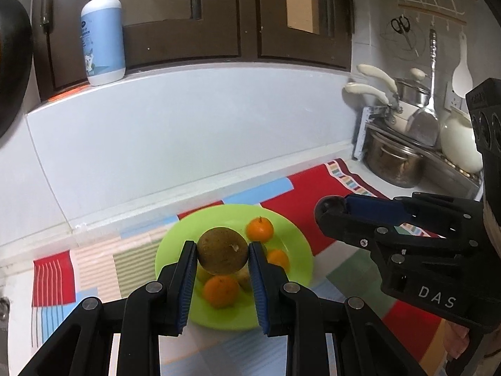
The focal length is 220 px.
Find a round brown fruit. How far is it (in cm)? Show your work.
Pixel: (221, 249)
Endpoints: (197, 251), (247, 251)
Size in pixels = 247 − 197 = 50 px
True size ≈ 2.6 cm
Distance = focal length × true size ÷ size in pixels = 220 × 2.6 ÷ 50 = 11.4 cm
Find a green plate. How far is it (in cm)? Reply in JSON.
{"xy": [288, 238], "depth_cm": 30.9}
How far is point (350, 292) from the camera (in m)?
0.23
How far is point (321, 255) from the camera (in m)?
0.29
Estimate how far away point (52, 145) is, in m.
0.22
